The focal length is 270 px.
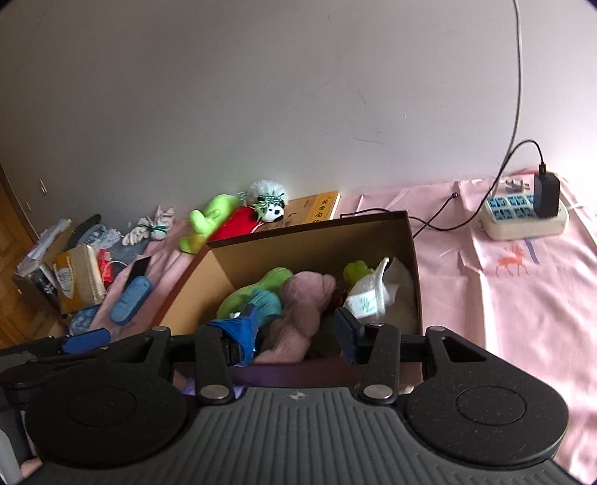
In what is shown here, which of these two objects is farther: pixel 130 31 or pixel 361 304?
pixel 130 31

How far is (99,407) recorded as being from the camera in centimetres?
4.2

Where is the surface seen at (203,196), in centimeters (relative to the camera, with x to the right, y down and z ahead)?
(-27.8, -13.6, 77.9)

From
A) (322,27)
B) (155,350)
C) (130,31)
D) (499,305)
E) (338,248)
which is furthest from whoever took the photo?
(130,31)

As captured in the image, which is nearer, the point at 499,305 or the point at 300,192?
the point at 499,305

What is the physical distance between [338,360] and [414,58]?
537 millimetres

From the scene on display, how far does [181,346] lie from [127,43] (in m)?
0.868

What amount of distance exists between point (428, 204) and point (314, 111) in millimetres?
307

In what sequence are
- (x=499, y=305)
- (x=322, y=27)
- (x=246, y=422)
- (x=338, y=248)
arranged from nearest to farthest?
(x=246, y=422), (x=499, y=305), (x=338, y=248), (x=322, y=27)

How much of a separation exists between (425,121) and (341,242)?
0.340 metres

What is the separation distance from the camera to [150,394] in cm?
5.0

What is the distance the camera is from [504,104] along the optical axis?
40.6 cm

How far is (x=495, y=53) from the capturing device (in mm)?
347

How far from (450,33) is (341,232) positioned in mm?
454

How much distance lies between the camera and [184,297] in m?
0.376

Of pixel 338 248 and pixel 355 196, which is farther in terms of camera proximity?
pixel 355 196

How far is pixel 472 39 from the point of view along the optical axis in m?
0.350

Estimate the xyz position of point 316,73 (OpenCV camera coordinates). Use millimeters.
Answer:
(36, -350, 500)

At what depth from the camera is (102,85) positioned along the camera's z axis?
2.034 ft

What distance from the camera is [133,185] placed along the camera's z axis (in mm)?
837

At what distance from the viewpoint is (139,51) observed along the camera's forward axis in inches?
21.08

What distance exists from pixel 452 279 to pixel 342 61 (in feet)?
1.480

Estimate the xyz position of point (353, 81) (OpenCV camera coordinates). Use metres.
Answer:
(0.112, -0.328, 0.490)
